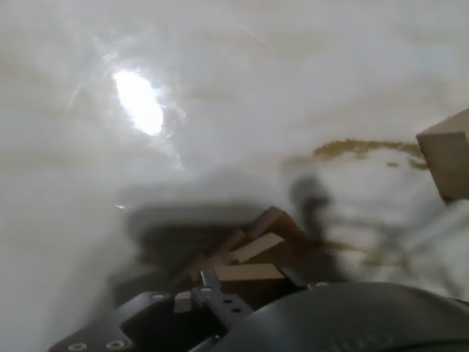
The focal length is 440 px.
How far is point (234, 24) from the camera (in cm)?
30.8
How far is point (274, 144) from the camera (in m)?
0.314
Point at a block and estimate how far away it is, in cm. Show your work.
Location: (448, 141)
Edge pixels: (447, 119), (447, 198)
Size in pixels = 198 - 119 = 79 px
Real size ≈ 5.5 cm
Depth = focal length · real size / size in pixels = 440 · 5.5 / 79 = 30.6 cm
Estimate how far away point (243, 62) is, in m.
0.310
